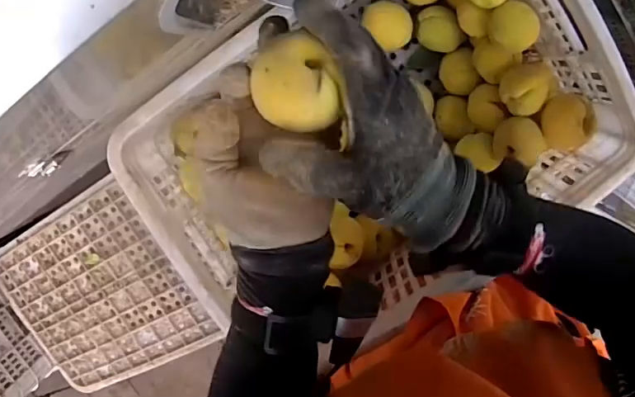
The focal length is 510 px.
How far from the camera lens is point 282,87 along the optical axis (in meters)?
0.298

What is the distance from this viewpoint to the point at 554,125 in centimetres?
64.2

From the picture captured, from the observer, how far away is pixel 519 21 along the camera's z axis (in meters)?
0.563

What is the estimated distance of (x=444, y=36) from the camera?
0.669 m

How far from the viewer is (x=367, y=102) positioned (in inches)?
11.22

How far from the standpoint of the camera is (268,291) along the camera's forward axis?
350 mm

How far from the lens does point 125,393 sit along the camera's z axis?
1.526 metres

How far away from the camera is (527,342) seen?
0.345m

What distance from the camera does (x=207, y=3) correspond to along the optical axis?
1.311ft
